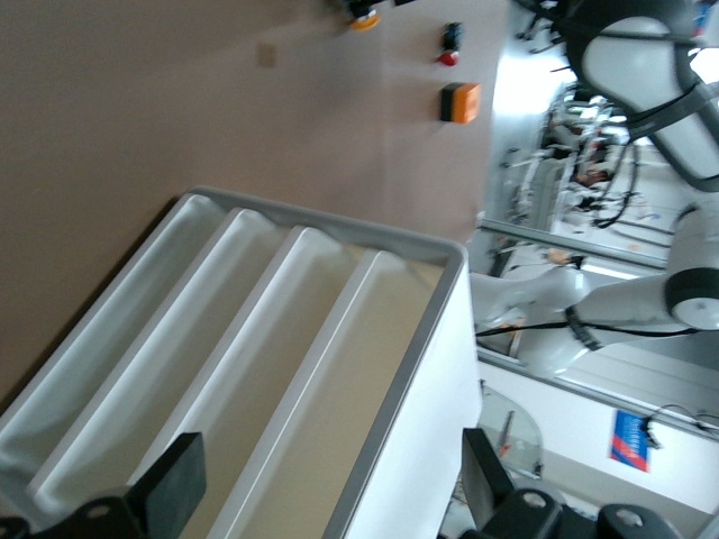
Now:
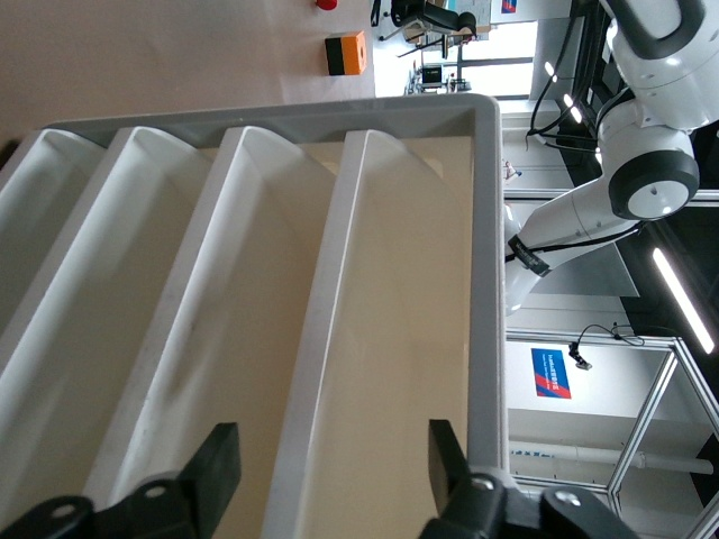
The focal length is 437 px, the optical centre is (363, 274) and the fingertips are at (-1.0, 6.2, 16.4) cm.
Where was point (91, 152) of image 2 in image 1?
[216, 211]
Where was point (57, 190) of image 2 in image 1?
[191, 233]
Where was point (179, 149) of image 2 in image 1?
[267, 225]
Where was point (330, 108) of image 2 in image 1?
[362, 227]
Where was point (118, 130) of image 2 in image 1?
[233, 208]
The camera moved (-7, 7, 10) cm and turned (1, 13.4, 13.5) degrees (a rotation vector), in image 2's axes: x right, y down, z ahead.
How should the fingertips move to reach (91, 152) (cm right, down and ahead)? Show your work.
Match in image 1: (216, 211)
Lens distortion: small
With the camera's turn undone = (216, 211) rotated by (-1, -13.4, -13.5) degrees = (80, 265)
Disparity in y = 265 - 152 = 113 px
Pixels from centre = 265 - 274 = -9 px
Depth = (focal length · move down - pixels from centre · move ahead) / disparity = (437 · 7 - (-9) · 10) / 113 = (3059 - (-90)) / 113 = 3149 / 113 = 27.9 cm
Right of the camera ≈ -17.6 cm
Down from the camera ≈ -7.9 cm
Offset = (right, down, depth) - fingertips = (-17.6, -7.9, 27.9) - (-1.0, 6.2, 16.4) = (-16.6, -14.1, 11.5) cm
If I closed now, would that point be between the fingertips? no
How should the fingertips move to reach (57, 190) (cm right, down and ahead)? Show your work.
Match in image 1: (191, 233)
Lens distortion: small
With the camera's turn undone = (191, 233) rotated by (-1, -13.4, -13.5) degrees = (55, 296)
Disparity in y = 296 - 190 = 106 px
Pixels from centre = 296 - 274 = 22 px
Depth = (focal length · move down - pixels from centre · move ahead) / disparity = (437 · 7 - 22 · 10) / 106 = (3059 - 220) / 106 = 2839 / 106 = 26.8 cm
Right of the camera ≈ -19.0 cm
Down from the camera ≈ -5.2 cm
Offset = (right, down, depth) - fingertips = (-19.0, -5.2, 26.8) - (-1.0, 6.2, 16.4) = (-18.0, -11.4, 10.4) cm
If I closed now, would that point be between the fingertips? no
